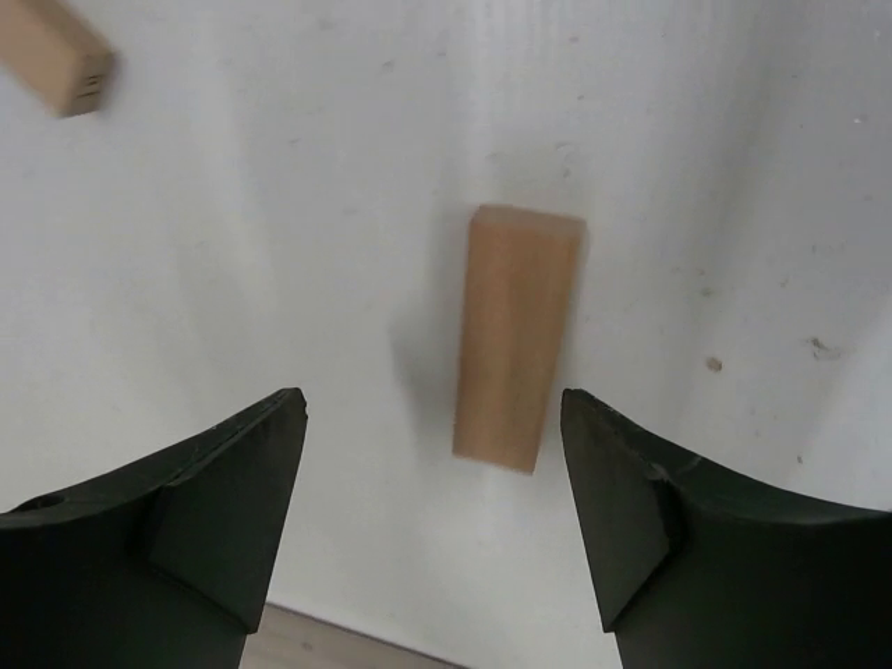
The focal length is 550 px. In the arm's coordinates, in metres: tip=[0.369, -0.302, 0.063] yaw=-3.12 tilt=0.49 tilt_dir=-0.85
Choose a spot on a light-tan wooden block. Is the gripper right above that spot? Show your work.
Light-tan wooden block: at (516, 335)
Spot straight below the gripper: (464, 345)
Error right in the image ≈ 0.017 m
Error up in the image ≈ 0.006 m
Image right, in the arm's axes = (cos(yaw), sin(yaw)) = (cos(-3.12), sin(-3.12)) = (-1.000, -0.022)
Image up, in the arm's axes = (-sin(yaw), cos(yaw)) = (0.022, -1.000)
Move = error right × image right + error up × image up = 0.017 × (-1.000, -0.022) + 0.006 × (0.022, -1.000) = (-0.017, -0.006) m
New position = tip + move = (0.369, -0.302) + (-0.017, -0.006) = (0.352, -0.308) m
Distance to move = √((-0.017)² + (-0.006)²) = 0.018 m
Lined up (within 0.02 m)? 0.018 < 0.02, so yes
